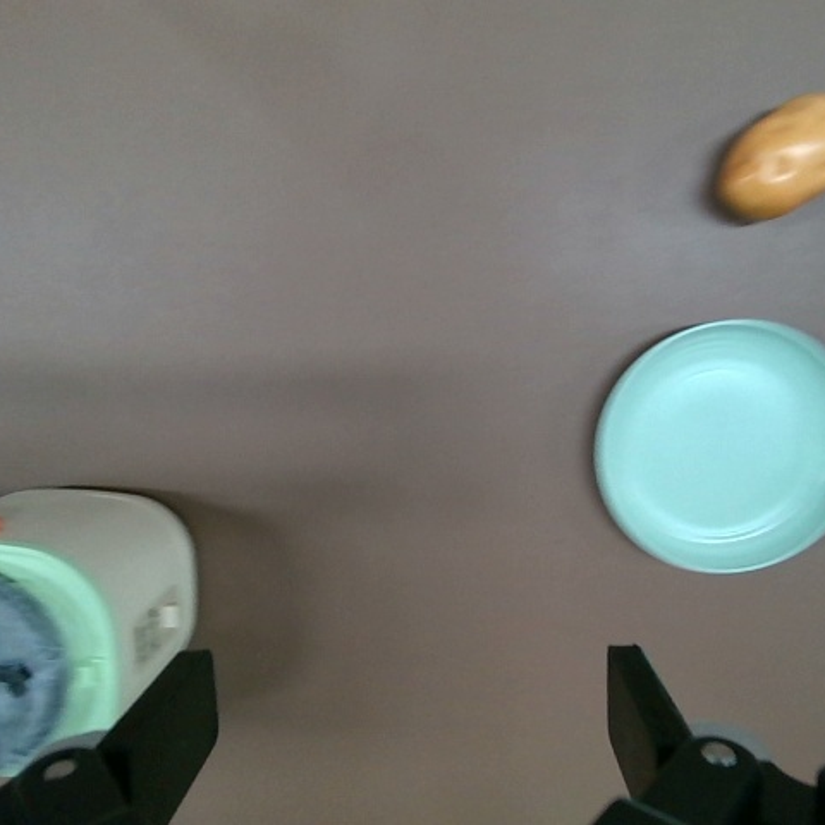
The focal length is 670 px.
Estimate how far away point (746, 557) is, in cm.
52.6
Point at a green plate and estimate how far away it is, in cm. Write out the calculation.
Position in the image: (733, 456)
Edge pixels: (731, 320), (731, 571)
Size in pixels = 571 - 320 = 251 px
Actual size ~ 19.9 cm
Depth = focal length * actual size / size in pixels = 670 * 19.9 / 251 = 53.1 cm
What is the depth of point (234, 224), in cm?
52.3
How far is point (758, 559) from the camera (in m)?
0.524
